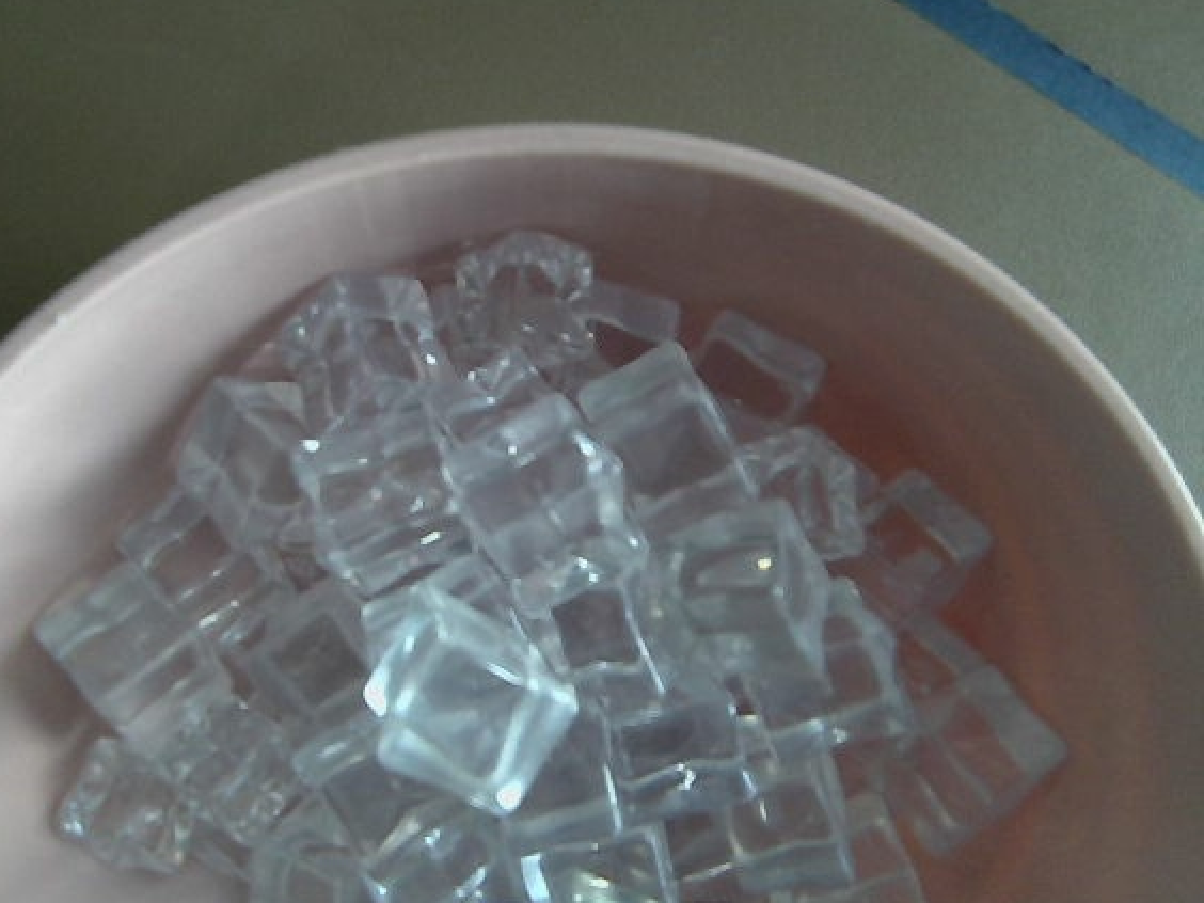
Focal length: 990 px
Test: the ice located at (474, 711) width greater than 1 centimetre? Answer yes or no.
Yes
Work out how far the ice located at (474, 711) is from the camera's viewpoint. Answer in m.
0.136 metres
